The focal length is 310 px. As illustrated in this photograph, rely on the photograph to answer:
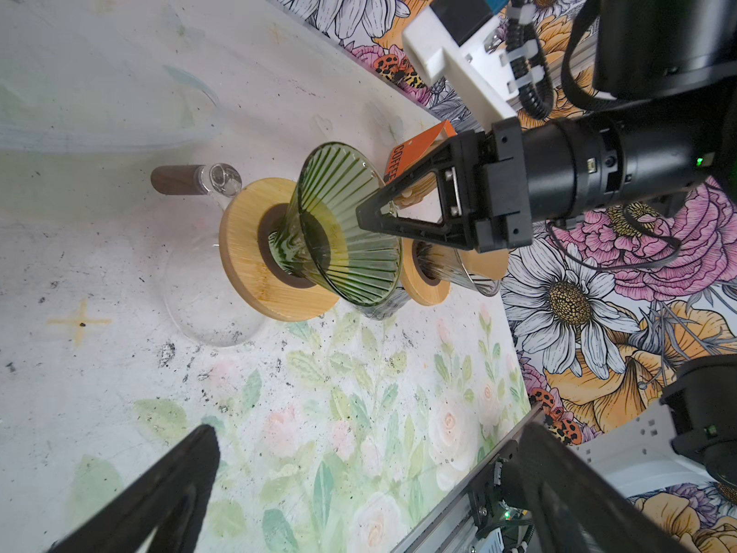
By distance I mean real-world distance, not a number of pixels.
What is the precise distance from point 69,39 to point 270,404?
0.349 metres

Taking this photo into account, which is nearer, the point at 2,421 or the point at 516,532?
the point at 2,421

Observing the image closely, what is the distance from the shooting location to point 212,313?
29.1cm

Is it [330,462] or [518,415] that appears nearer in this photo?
[330,462]

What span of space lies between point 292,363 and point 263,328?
4.8cm

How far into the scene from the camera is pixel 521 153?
6.34 inches

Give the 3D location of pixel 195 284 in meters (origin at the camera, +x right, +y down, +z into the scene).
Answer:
(-0.158, 0.006, 0.287)

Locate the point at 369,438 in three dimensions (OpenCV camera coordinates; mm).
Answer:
(1, 183, 384)

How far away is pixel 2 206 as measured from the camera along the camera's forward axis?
21.1 centimetres

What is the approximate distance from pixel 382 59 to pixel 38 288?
0.658 m

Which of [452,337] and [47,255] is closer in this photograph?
[47,255]

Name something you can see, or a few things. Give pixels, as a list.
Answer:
- clear glass carafe (207,311)

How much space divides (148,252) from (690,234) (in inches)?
35.44

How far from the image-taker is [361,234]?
0.234 metres

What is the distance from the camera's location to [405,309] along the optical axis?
49.9 centimetres

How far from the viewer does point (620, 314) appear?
0.688 meters

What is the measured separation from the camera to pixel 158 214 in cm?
27.8

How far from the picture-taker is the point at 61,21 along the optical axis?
0.857 feet
